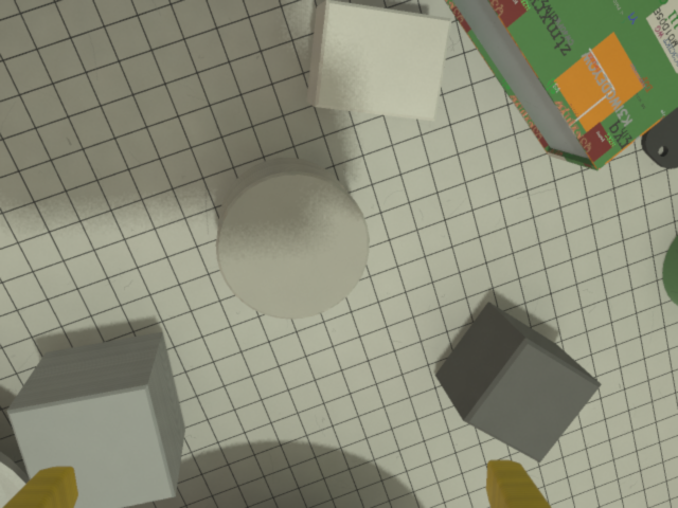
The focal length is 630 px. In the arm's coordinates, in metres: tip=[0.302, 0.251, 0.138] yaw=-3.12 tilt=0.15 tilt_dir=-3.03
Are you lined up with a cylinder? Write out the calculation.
Cylinder: at (290, 239)
Where the gripper would land: (260, 269)
Offset right in the picture: about 0.010 m
Offset up in the picture: about 0.010 m
Picture right, in the arm's axes = (cos(yaw), sin(yaw)) = (cos(-3.12), sin(-3.12)) = (-1.000, -0.022)
Picture up, in the arm's axes = (-sin(yaw), cos(yaw)) = (0.022, -1.000)
Move = offset right * picture right + offset up * picture up = 0.010 * (-1.000, -0.022) + 0.010 * (0.022, -1.000) = (-0.010, -0.010) m
Goal = tip + move = (0.302, 0.251) + (-0.010, -0.010) = (0.292, 0.241) m
Distance to move = sqrt((-0.010)^2 + (-0.010)^2) = 0.014 m
Lined up (within 0.02 m)? 0.014 < 0.02, so yes
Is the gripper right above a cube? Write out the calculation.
Cube: at (104, 420)
Where the gripper would land: (260, 269)
Offset right in the picture: about -0.051 m
Offset up in the picture: about -0.042 m
Picture right, in the arm's axes = (cos(yaw), sin(yaw)) = (cos(-3.12), sin(-3.12)) = (-1.000, -0.022)
Picture up, in the arm's axes = (-sin(yaw), cos(yaw)) = (0.022, -1.000)
Move = offset right * picture right + offset up * picture up = -0.051 * (-1.000, -0.022) + (-0.042) * (0.022, -1.000) = (0.050, 0.043) m
Goal = tip + move = (0.302, 0.251) + (0.050, 0.043) = (0.352, 0.294) m
Distance to move = sqrt(0.050^2 + 0.043^2) = 0.066 m
Lined up (within 0.02 m)? 0.066 >= 0.02, so no
